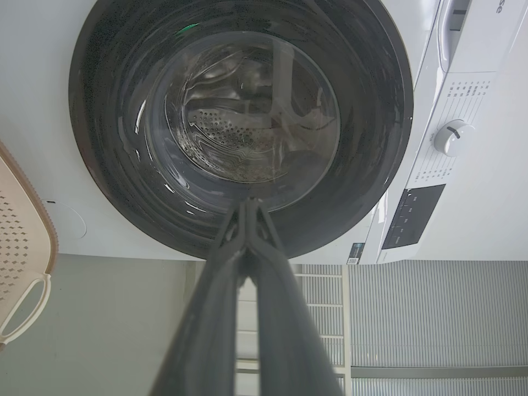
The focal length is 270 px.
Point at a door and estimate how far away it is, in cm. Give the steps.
Location: (110, 110)
Edges: (73, 129), (409, 129)
Size in the image = 409 - 73 = 336 px
Real size ≈ 49.2 cm
Depth = focal length × real size / size in the image = 270 × 49.2 / 336 = 39.5 cm
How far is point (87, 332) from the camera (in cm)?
78.4
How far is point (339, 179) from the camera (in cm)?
43.9
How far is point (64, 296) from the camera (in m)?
0.692
